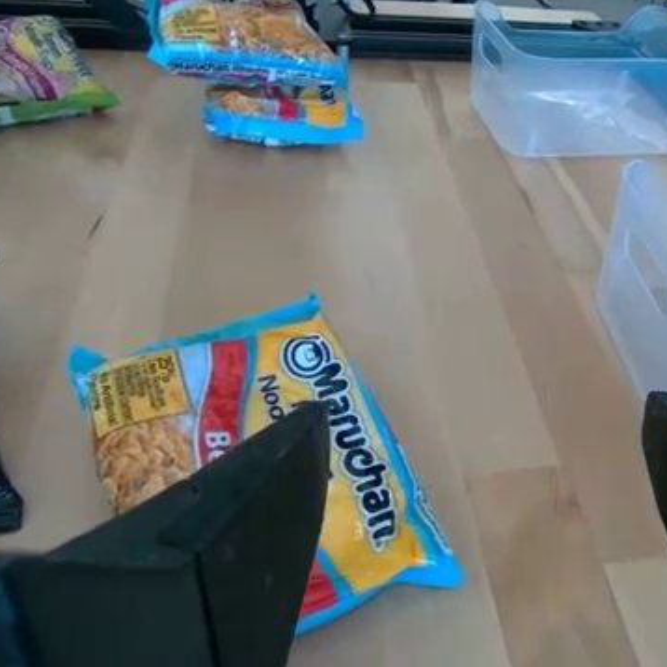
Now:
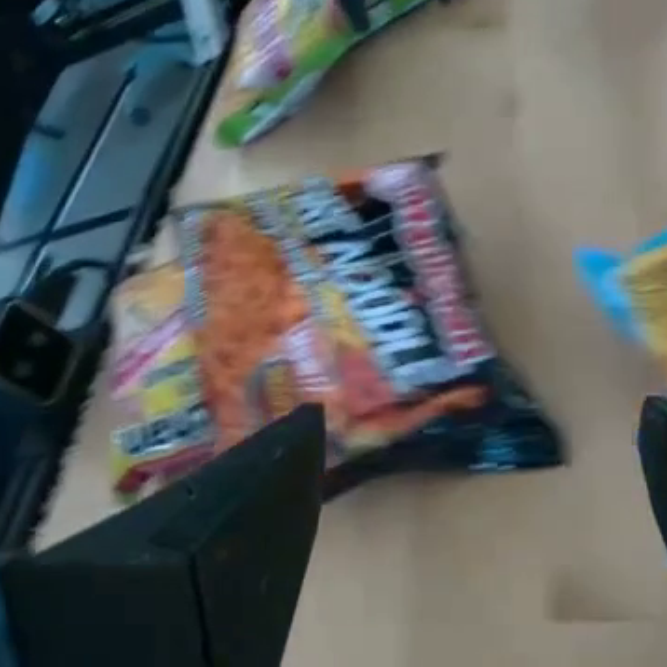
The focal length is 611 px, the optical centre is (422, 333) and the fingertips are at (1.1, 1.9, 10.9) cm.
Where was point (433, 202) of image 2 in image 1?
out of view
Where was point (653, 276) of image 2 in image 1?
[118, 376]
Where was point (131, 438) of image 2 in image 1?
out of view
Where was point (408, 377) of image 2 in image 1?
out of view
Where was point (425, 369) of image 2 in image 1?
out of view
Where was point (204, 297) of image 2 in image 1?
out of view
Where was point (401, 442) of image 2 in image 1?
out of view
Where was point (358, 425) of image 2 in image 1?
out of view
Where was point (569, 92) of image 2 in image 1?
[149, 229]
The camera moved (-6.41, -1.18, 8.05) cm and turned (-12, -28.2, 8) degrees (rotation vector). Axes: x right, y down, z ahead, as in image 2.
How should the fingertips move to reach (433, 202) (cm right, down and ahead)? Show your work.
In image 1: out of view, so can't triangulate
Estimated depth ≈ 23.4 cm
Right of the camera = (x − centre x) × depth ÷ focal length = (433 − 422) × 23.4 ÷ 611 = 0.4 cm
Down from the camera = (y − centre y) × depth ÷ focal length = (202 − 333) × 23.4 ÷ 611 = -5.0 cm
From the fingertips = (right, down, depth) − fingertips = (0.4, -5.0, 23.4) − (1.1, 1.9, 10.9) = (-0.7, -6.9, 12.5) cm
Would the fingertips close on that exact spot? no
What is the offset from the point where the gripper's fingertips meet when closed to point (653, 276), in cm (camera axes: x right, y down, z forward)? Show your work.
In image 1: (118, 376)
Lens distortion: small
With the camera's turn undone = (118, 376) rotated by (12, 28.2, -8) degrees = (440, 265)
Shift in x = 440 − 653 = -213 px
Pixels from centre = 440 − 422 = 18 px
Depth = (focal length × move right − pixels from centre × move ahead) ÷ shift = (611 × (-6.41) − 18 × 8.05) ÷ (-213) = (-3916.51 − 144.9) ÷ (-213) = -4061.41 ÷ (-213) = 19.1 cm
Right of the camera = (x − centre x) × depth ÷ focal length = (653 − 422) × 19.1 ÷ 611 = 7.2 cm
Down from the camera = (y − centre y) × depth ÷ focal length = (276 − 333) × 19.1 ÷ 611 = -1.8 cm
From the fingertips = (right, down, depth) − fingertips = (7.2, -1.8, 19.1) − (1.1, 1.9, 10.9) = (6.1, -3.7, 8.2) cm
Would the fingertips close on that exact spot? no
